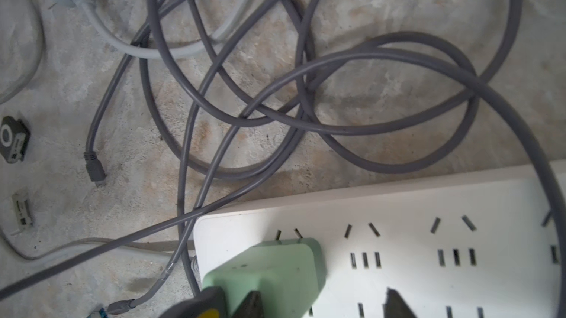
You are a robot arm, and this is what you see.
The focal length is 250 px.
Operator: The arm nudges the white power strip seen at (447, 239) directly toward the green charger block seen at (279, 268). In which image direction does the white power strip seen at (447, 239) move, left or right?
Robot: left
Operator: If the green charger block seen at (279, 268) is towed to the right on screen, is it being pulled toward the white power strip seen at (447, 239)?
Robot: yes
